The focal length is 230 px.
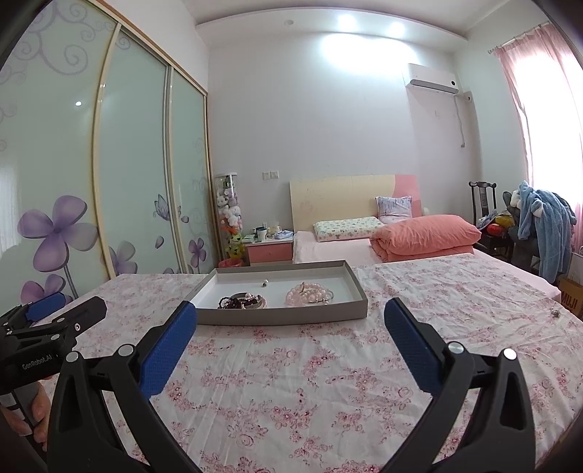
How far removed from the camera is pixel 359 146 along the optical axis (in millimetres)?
2275

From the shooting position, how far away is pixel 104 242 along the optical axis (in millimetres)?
827

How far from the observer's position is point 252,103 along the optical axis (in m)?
2.212

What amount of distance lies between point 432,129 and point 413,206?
1065 millimetres

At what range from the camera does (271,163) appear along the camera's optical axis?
234.8 cm

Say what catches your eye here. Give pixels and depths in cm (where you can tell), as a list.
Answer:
- small earring (265,281): 49.9 cm
- pink floral cloth (420,299): 35.4 cm
- shallow grey tray (284,315): 33.2 cm
- small silver ring (556,312)

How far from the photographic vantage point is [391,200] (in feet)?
7.181

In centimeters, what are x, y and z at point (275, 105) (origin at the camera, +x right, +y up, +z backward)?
(-18.1, 146.4, -221.2)

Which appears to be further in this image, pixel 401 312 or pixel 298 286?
pixel 298 286

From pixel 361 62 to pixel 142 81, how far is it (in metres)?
2.381

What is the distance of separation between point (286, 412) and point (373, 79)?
297.8 cm

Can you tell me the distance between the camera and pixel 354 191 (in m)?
2.301

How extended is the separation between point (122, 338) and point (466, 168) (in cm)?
345.9

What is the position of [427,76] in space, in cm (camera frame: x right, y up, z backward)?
(168.4, 198.4, -187.6)

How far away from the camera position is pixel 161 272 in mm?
1394

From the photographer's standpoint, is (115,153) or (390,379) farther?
(115,153)

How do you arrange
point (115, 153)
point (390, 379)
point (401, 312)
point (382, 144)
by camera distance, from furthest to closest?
point (382, 144) > point (115, 153) > point (390, 379) > point (401, 312)

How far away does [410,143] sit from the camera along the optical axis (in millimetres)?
2231
